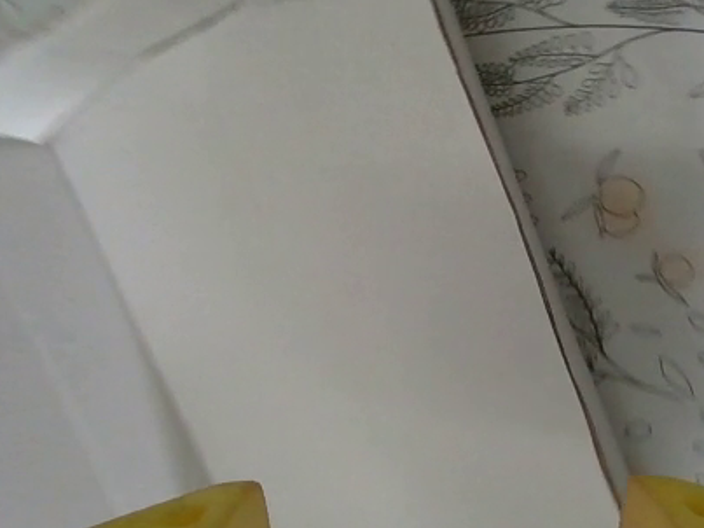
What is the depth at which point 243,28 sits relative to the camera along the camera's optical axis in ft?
0.56

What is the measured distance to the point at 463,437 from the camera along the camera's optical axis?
0.589 ft

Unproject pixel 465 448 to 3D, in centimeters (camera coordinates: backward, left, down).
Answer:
(-18.0, -3.0, 4.9)

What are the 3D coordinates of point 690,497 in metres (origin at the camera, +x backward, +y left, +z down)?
(-0.078, -0.041, 0.028)

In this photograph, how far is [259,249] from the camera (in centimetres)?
19.0

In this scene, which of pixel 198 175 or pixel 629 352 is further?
pixel 198 175

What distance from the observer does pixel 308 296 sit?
0.615 ft

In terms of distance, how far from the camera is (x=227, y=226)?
7.56 inches

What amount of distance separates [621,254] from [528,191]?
25 mm

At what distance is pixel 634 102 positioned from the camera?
0.14m

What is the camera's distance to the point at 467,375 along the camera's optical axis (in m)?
0.17

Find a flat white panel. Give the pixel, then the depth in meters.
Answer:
(327, 271), 0.183 meters

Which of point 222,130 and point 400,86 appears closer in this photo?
point 400,86

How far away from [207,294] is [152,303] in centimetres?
2.1

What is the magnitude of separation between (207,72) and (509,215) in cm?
8.6

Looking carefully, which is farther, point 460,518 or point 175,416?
point 175,416

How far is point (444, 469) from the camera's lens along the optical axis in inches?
7.30

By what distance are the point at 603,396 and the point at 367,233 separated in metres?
0.07
